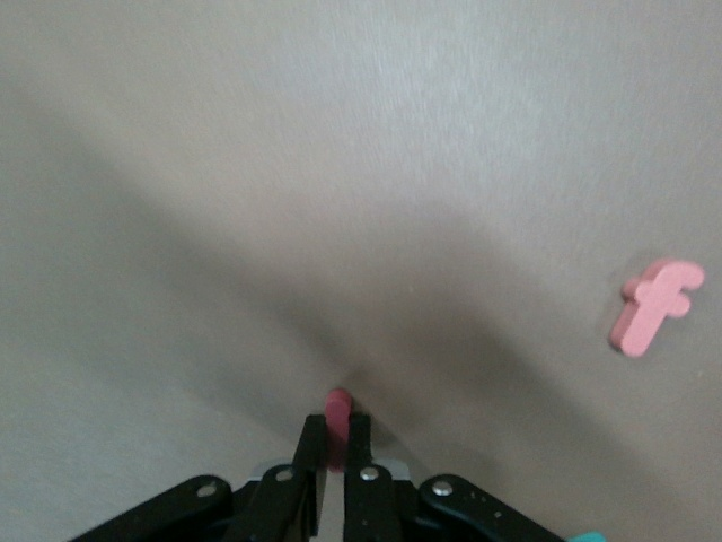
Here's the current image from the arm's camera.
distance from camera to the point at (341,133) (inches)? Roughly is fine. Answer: Its depth is about 6 in.
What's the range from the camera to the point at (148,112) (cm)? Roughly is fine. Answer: The point at (148,112) sits about 15 cm away.
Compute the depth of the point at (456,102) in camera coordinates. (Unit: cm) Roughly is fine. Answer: I'd estimate 14 cm.
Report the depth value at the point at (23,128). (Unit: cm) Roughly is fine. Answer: That's 15 cm.
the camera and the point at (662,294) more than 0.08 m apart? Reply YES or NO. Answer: YES
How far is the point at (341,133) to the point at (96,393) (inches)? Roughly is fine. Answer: 5 in or so.
